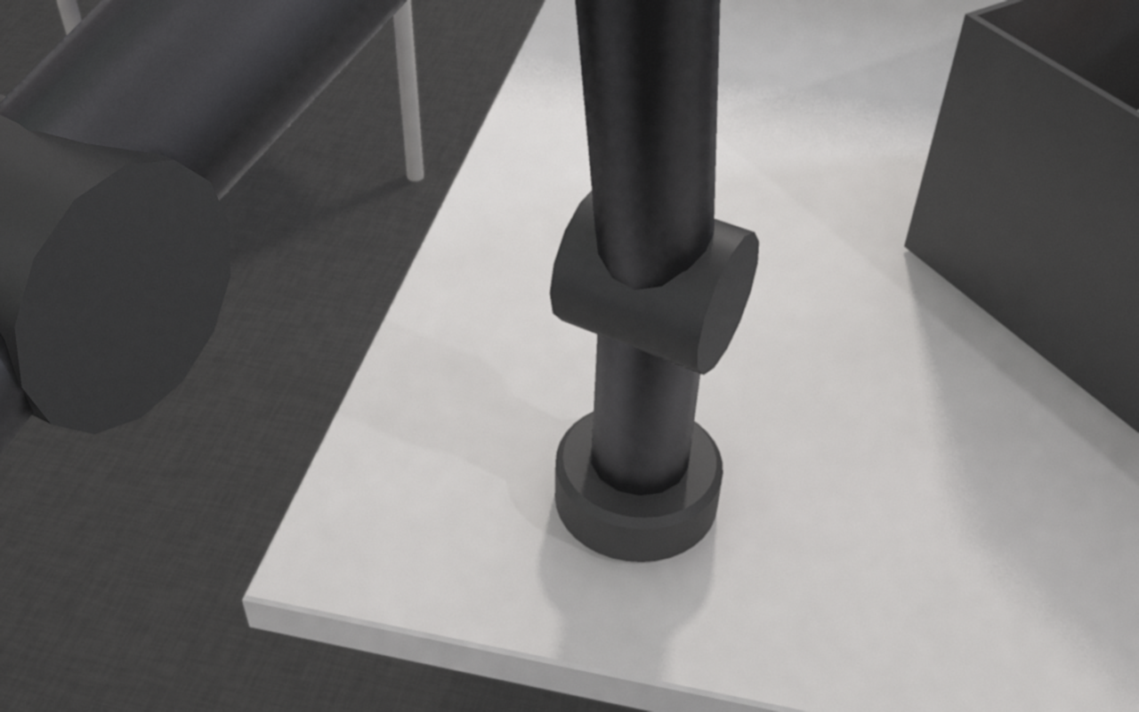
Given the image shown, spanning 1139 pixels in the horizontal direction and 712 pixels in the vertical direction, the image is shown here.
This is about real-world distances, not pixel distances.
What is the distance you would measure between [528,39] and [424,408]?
43.0 cm

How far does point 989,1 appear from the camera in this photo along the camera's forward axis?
1083 millimetres

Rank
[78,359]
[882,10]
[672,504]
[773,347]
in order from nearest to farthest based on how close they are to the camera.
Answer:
[78,359] → [672,504] → [773,347] → [882,10]

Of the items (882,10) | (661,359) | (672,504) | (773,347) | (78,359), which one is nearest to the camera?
(78,359)

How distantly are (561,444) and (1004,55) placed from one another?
1.090ft

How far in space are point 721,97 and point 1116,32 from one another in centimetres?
28.8

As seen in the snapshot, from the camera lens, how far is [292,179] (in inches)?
82.34

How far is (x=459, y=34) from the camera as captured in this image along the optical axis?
2.46m

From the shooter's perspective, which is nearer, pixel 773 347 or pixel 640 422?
pixel 640 422

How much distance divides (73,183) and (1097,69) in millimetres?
725

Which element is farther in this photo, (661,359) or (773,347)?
(773,347)

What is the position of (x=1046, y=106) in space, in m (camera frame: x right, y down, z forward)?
(0.263, -0.138, 0.677)

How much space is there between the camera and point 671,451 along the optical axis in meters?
0.60

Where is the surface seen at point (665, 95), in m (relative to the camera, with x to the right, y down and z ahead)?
(0.034, -0.092, 0.434)

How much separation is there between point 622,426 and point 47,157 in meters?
0.36

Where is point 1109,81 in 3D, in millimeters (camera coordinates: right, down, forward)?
(362, -184, 822)

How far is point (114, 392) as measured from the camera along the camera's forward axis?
0.29m

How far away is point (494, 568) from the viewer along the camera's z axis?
0.63 m

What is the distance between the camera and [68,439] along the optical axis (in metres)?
1.65

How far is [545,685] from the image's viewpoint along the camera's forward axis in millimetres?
603

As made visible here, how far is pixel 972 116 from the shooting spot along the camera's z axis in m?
0.73

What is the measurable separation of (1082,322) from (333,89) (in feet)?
5.98
